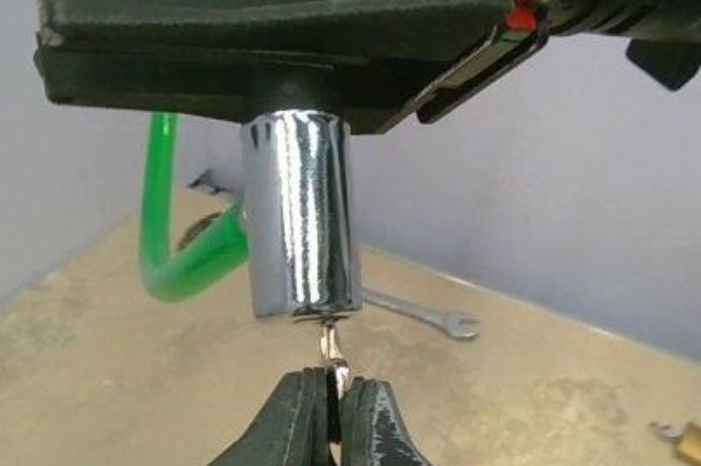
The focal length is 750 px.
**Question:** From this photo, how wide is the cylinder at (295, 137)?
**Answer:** It measures about 2.1 cm.

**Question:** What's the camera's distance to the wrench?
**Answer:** I'd estimate 71.0 cm.

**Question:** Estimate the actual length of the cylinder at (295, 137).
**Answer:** Maybe 4.0 cm.

